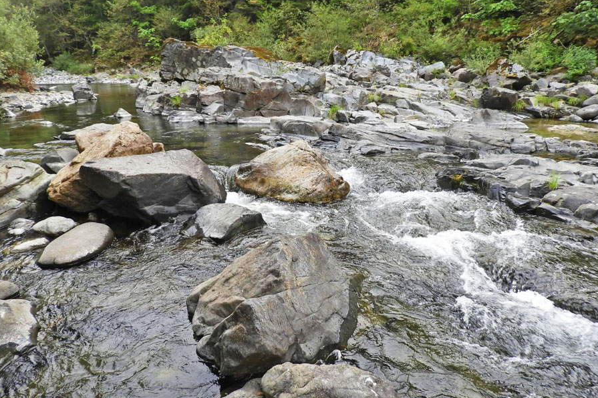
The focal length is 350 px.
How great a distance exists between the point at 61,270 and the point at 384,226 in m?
4.91

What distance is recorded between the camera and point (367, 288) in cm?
431

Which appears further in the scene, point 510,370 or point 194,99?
point 194,99

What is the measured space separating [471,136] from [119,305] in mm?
10807

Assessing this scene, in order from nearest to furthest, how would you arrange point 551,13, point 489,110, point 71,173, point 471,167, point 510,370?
point 510,370
point 71,173
point 471,167
point 489,110
point 551,13

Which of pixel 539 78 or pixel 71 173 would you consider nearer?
pixel 71 173

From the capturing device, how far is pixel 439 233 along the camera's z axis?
5.78 m

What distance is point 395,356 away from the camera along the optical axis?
3.27m

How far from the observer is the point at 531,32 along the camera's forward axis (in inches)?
863

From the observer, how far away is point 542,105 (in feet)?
51.0

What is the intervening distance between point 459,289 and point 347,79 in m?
19.0

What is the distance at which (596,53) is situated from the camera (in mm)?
18534

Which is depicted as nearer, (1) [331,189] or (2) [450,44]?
(1) [331,189]

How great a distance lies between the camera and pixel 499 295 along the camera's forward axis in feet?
13.8

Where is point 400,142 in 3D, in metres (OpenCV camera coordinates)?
(3.28, -1.82, 11.38)

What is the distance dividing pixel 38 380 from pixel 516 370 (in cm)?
417

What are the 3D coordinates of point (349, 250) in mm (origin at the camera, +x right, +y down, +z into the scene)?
(765, 772, 5308)

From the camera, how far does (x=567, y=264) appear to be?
4.76m

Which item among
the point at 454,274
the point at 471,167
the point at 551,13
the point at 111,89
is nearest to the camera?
the point at 454,274

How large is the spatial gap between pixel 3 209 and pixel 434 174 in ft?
28.6

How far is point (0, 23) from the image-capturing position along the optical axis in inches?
877

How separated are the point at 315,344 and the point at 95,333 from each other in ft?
7.51

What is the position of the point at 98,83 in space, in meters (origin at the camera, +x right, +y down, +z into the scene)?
(-21.31, -12.24, 37.22)
